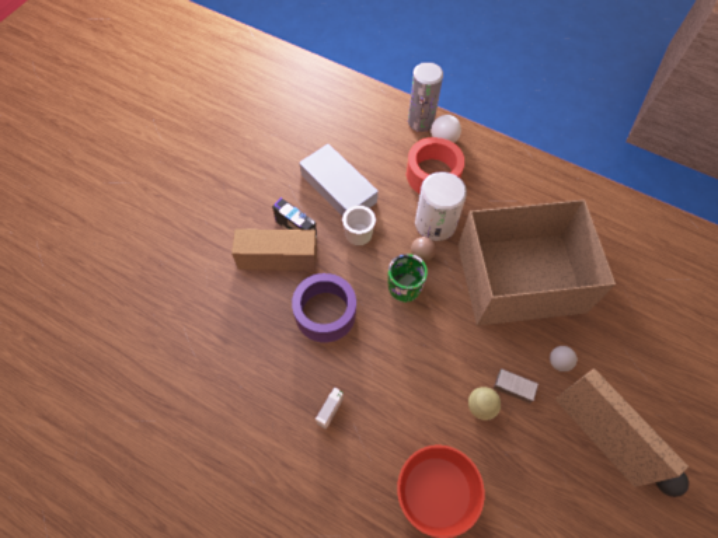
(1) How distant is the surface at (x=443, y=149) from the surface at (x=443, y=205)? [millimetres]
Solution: Around 190 mm
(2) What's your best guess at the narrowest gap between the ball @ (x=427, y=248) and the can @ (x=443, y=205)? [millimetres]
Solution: Around 11 mm
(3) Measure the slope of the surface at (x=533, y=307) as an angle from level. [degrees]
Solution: Around 90°
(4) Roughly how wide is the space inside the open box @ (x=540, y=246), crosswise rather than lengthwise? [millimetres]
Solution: Around 149 mm
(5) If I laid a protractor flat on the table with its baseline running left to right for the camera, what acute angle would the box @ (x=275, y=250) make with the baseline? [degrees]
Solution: Around 1°
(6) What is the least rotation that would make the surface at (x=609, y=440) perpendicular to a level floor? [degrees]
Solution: Around 0°
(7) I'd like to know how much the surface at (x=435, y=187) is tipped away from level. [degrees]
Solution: Around 0°
